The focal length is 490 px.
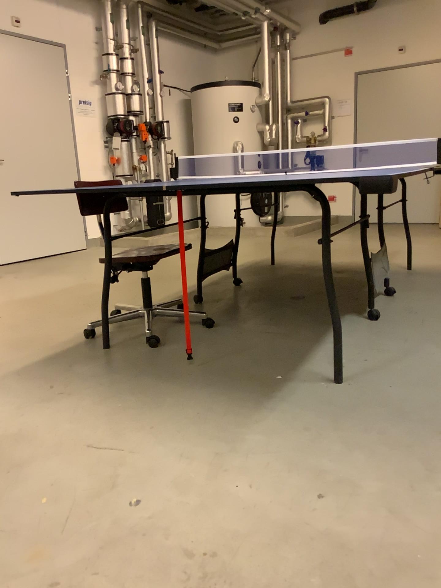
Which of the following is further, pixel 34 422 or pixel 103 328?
pixel 103 328

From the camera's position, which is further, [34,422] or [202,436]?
[34,422]

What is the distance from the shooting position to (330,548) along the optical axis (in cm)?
102

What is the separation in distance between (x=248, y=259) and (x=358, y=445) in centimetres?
297

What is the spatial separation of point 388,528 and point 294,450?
1.18 feet

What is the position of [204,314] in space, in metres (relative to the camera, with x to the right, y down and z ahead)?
(-0.09, 0.15, 2.75)

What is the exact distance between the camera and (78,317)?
2879 mm

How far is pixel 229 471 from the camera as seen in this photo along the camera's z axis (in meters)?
1.30

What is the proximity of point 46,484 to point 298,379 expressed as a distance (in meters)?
0.97

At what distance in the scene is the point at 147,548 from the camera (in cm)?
104

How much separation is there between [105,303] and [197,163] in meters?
1.32

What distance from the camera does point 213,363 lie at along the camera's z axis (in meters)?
2.07

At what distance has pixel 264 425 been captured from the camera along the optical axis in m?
1.53

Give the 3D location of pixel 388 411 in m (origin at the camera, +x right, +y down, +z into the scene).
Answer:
(0.55, 0.40, 1.58)

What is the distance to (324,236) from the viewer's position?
5.91ft

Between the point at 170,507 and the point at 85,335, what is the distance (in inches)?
56.3

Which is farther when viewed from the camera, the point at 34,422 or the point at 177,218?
the point at 177,218

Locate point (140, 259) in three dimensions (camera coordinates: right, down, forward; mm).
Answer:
(-396, -139, 2428)

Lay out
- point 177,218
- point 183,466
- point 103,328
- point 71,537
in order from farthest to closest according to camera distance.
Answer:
point 177,218 → point 103,328 → point 183,466 → point 71,537

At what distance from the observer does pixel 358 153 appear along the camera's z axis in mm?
2605

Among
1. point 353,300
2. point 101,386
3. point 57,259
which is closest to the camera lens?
point 101,386

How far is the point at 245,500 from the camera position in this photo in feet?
3.87

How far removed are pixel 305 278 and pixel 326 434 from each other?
223 centimetres
